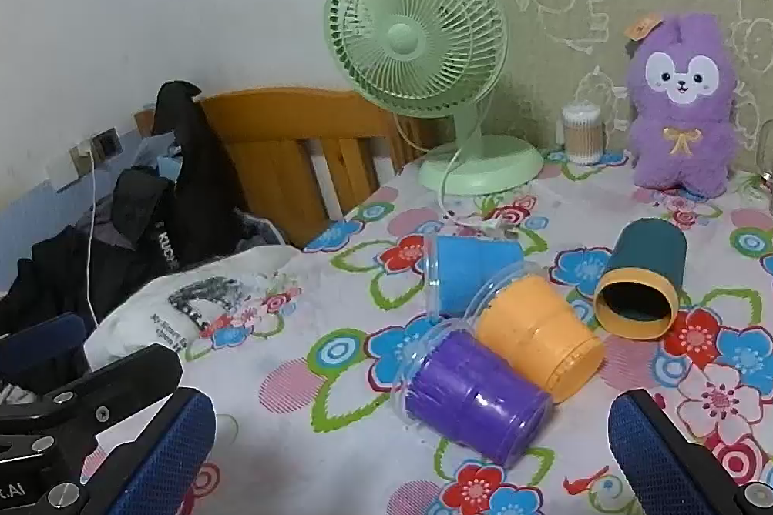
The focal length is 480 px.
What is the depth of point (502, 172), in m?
0.60
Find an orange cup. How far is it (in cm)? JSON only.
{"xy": [519, 316], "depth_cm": 30.4}
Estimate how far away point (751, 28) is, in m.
0.42
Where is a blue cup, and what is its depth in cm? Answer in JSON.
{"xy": [459, 267], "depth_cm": 38.4}
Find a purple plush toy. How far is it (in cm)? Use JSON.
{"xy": [682, 76], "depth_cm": 45.3}
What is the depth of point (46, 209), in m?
1.03
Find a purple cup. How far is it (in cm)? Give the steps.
Pixel: (455, 385)
Opposite edges: (438, 432), (501, 358)
Size in pixels = sqrt((501 - 438)**2 + (432 - 358)**2) = 97 px
Physical size ~ 5.8 cm
Depth = focal length * physical size / size in pixels = 480 * 5.8 / 97 = 28.7 cm
